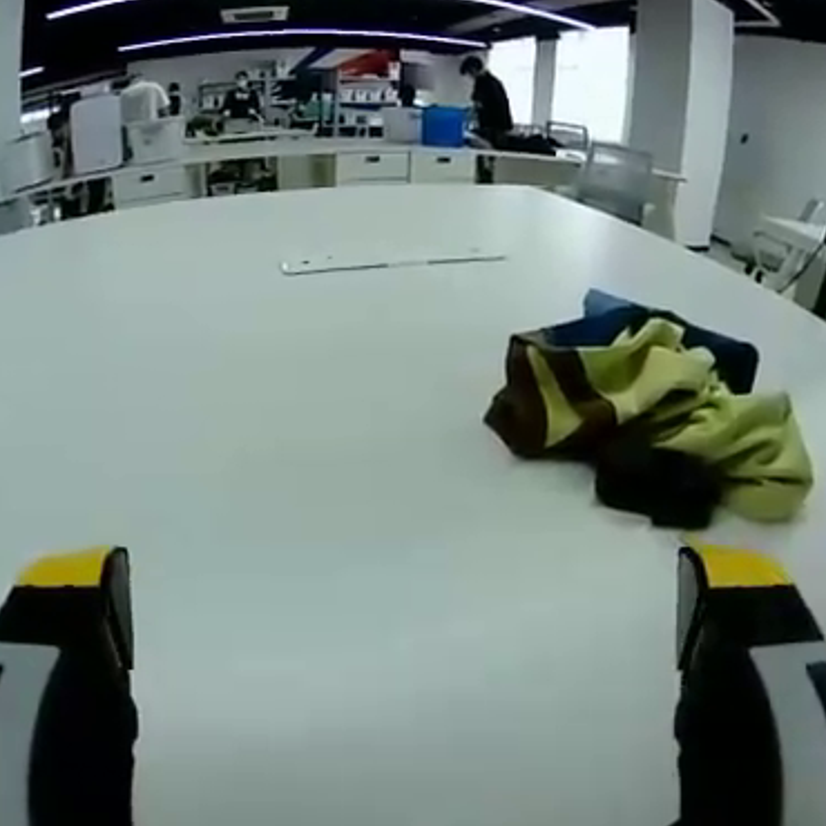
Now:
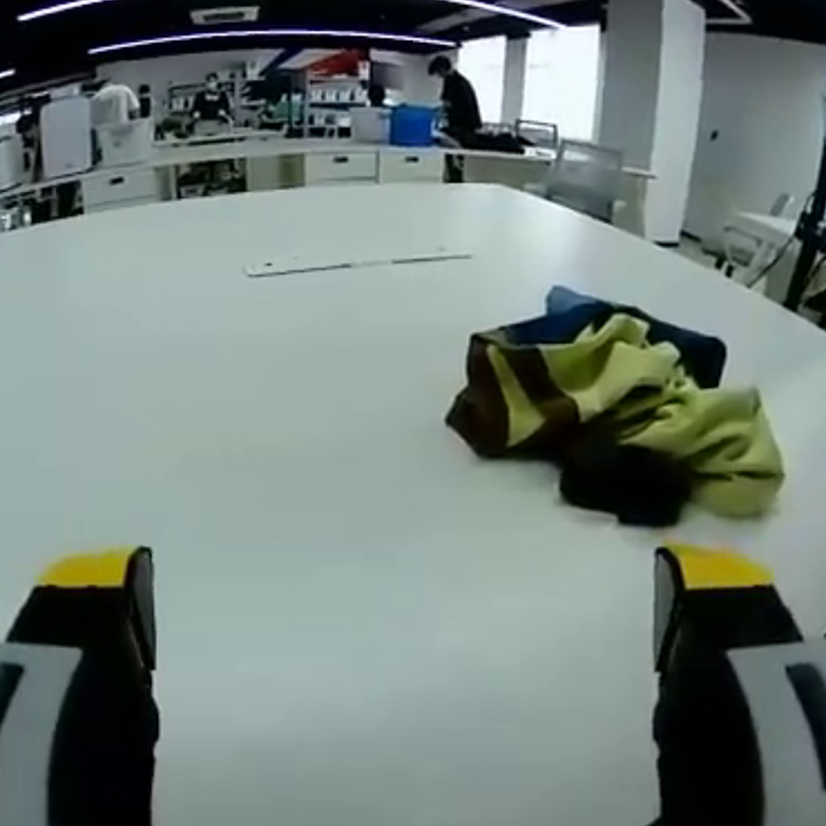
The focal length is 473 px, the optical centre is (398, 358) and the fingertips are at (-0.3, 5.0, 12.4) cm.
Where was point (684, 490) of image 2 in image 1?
[715, 493]
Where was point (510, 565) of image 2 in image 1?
[544, 565]
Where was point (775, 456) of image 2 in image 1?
[805, 462]
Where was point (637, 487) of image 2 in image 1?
[670, 490]
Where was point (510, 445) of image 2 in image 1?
[547, 446]
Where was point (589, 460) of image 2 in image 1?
[624, 462]
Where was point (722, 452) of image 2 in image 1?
[753, 456]
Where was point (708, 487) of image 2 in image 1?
[739, 492]
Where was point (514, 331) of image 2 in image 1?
[554, 333]
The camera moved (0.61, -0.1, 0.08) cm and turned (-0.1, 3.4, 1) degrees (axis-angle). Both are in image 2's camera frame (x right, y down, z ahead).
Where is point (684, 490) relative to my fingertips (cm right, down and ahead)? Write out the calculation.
In image 1: (715, 493)
Lens distortion: too large to triangulate
Depth by eye ≈ 24.0 cm
Right of the camera ≈ 17.3 cm
Down from the camera ≈ 7.9 cm
Offset = (right, down, depth) - fingertips = (17.3, 7.9, 24.0) - (-0.3, 5.0, 12.4) = (17.6, 2.9, 11.6) cm
Between the fingers? no
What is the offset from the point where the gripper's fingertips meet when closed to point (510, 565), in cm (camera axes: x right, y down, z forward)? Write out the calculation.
In image 1: (544, 565)
Lens distortion: too large to triangulate
Depth by eye ≈ 21.0 cm
Right of the camera ≈ 5.5 cm
Down from the camera ≈ 10.1 cm
Offset = (right, down, depth) - fingertips = (5.5, 10.1, 21.0) - (-0.3, 5.0, 12.4) = (5.8, 5.1, 8.6) cm
Between the fingers? no
